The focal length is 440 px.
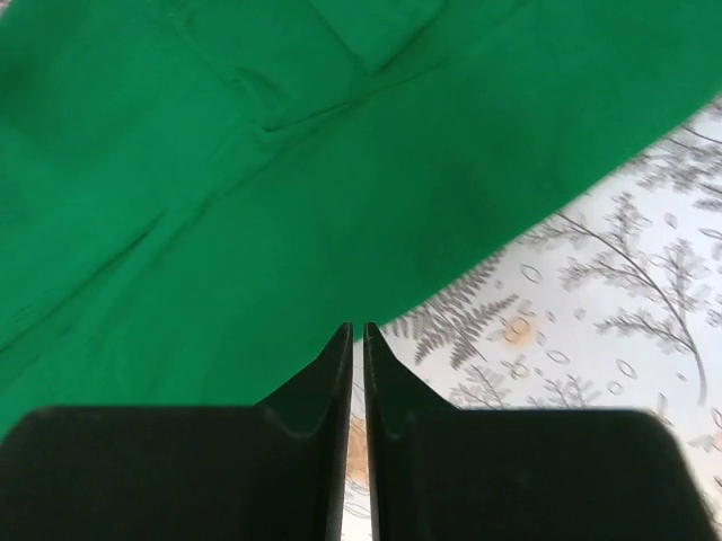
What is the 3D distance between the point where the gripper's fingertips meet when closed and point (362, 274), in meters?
0.062

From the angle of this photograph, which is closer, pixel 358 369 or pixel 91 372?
pixel 358 369

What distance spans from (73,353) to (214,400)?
9.3 cm

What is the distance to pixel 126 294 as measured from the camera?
243 mm

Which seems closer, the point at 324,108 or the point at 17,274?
the point at 324,108

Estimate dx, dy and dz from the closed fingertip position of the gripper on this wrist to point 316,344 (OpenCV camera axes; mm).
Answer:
(-22, 16, 77)

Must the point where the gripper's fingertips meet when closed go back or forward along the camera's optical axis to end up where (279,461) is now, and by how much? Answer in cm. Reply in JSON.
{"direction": "back", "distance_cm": 11.1}

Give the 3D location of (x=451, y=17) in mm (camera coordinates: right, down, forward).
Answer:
(36, -102, 173)

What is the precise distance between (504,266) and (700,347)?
0.315 feet

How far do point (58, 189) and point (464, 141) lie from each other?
0.208 m

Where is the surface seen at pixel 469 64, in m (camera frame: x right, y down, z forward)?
(0.043, -0.084, 0.176)

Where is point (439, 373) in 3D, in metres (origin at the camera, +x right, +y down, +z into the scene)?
(0.040, 0.051, 0.229)

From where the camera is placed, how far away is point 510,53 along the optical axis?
0.172 m

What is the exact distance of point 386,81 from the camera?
18.3 cm

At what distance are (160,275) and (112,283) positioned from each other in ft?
0.111

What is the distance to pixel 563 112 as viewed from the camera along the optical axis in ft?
0.573

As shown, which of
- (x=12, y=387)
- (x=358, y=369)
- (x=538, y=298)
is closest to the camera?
(x=358, y=369)

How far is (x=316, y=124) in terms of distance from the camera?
19.3 centimetres

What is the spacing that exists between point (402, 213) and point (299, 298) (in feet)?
0.215

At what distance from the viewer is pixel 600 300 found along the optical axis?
20.2 cm

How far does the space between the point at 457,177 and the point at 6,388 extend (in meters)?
0.305

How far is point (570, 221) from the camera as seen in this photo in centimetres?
19.3

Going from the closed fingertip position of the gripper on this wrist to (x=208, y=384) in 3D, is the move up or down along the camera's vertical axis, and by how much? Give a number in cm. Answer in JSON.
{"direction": "down", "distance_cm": 4.3}

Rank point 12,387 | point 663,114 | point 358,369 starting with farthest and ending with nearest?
point 12,387 → point 663,114 → point 358,369

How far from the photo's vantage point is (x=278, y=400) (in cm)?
8.3

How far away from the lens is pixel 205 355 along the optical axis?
0.245 m
